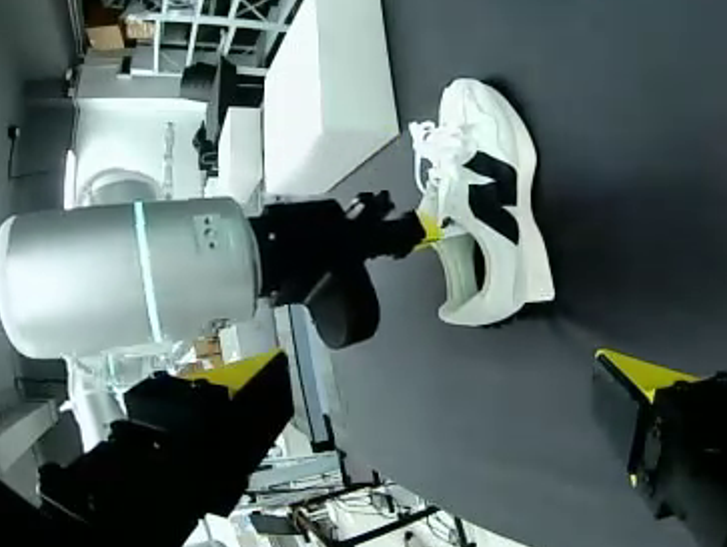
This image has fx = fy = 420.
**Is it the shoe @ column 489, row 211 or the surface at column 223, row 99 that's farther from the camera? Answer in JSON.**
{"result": "surface at column 223, row 99"}

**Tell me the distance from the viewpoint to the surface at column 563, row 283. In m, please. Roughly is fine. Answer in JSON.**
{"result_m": 0.4}

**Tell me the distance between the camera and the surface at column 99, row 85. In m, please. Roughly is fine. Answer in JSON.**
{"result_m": 4.0}

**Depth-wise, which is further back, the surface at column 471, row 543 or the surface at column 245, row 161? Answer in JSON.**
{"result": "surface at column 471, row 543"}

